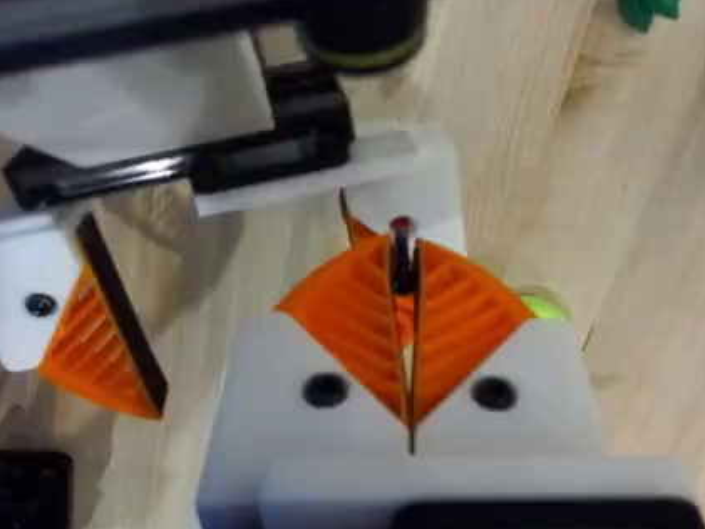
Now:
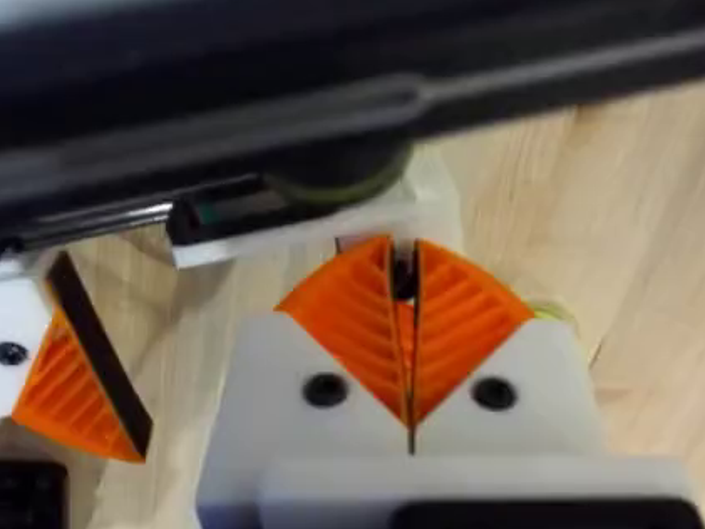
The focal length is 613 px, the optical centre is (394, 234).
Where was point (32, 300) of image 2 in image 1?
[63, 253]
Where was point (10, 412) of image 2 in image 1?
[38, 364]
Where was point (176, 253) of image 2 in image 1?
[200, 203]
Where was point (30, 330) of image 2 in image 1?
[60, 282]
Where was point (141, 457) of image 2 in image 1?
[158, 415]
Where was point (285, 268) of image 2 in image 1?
[286, 255]
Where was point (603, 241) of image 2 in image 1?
[591, 227]
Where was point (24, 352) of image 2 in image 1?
[53, 304]
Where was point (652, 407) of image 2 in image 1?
[642, 393]
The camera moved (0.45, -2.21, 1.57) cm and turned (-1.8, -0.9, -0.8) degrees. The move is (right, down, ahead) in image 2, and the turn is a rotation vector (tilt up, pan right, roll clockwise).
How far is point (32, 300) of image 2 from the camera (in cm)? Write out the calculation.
Same point in image 1: (63, 253)
Lens distortion: small
With the camera's turn undone = (63, 253) rotated by (1.8, 0.9, 0.8) degrees = (75, 229)
Parallax in y = 229 - 300 = -71 px
Pixels from centre = 229 - 234 = -5 px
Depth = (focal length * move down - pixels from centre * move ahead) / parallax = (613 * (-2.21) - (-5) * 1.57) / (-71) = (-1354.73 - (-7.85)) / (-71) = -1346.88 / (-71) = 19.0 cm
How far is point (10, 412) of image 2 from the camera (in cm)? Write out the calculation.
Same point in image 1: (38, 364)
Lens distortion: small
With the camera's turn undone = (38, 364) rotated by (1.8, 0.9, 0.8) degrees = (51, 338)
Parallax in y = 338 - 412 = -74 px
Pixels from centre = 338 - 234 = 104 px
Depth = (focal length * move down - pixels from centre * move ahead) / parallax = (613 * (-2.21) - 104 * 1.57) / (-74) = (-1354.73 - 163.28) / (-74) = -1518.01 / (-74) = 20.5 cm
